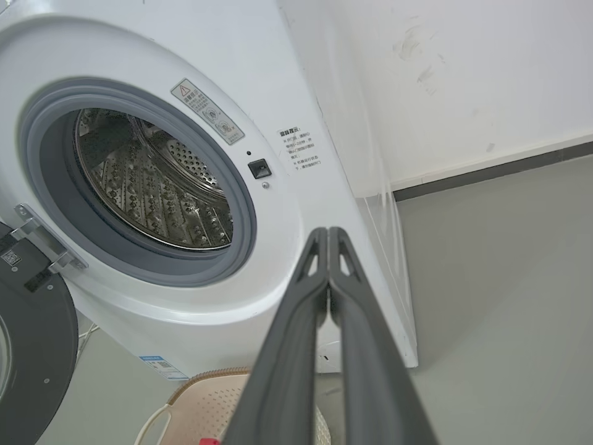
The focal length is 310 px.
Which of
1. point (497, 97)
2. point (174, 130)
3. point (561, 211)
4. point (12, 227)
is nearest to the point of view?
point (174, 130)

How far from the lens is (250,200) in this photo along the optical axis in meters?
0.412

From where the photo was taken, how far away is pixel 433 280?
0.728m

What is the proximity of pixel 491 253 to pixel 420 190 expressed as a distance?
0.349m

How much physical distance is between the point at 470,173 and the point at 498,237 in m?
0.265

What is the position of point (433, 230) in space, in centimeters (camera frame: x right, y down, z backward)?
(39.8, 2.3, -85.9)

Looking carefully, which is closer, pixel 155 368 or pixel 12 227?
pixel 12 227

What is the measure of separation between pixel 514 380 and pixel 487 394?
5.3cm

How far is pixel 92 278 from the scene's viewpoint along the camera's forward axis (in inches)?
23.66

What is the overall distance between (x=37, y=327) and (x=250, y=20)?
0.572m

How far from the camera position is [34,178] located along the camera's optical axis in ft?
1.522

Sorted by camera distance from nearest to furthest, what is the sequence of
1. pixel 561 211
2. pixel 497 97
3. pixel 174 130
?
pixel 174 130 → pixel 561 211 → pixel 497 97

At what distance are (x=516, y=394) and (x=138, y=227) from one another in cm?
75.2

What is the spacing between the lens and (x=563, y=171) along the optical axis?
803 millimetres

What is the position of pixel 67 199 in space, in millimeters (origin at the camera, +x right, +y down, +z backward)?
(-368, -37, -515)

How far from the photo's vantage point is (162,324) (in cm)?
61.6

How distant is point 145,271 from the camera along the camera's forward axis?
0.558 meters

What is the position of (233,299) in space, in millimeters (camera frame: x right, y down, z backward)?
(-111, 136, -554)

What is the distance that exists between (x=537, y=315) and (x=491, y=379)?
16.4cm

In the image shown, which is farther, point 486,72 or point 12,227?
point 486,72

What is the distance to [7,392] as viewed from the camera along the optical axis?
1.570ft

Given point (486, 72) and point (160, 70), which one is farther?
point (486, 72)

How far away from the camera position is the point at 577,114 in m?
0.750
